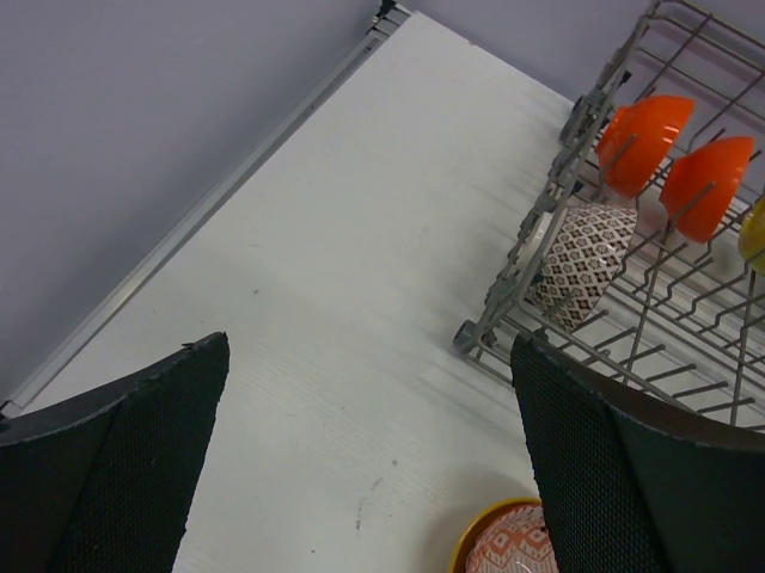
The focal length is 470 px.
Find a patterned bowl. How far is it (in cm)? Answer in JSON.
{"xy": [588, 247], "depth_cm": 34.0}
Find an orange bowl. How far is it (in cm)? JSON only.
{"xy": [654, 119], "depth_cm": 44.0}
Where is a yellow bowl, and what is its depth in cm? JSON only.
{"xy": [497, 510], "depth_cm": 37.2}
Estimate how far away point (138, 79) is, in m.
0.344
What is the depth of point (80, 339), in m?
0.385
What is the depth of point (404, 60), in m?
0.596
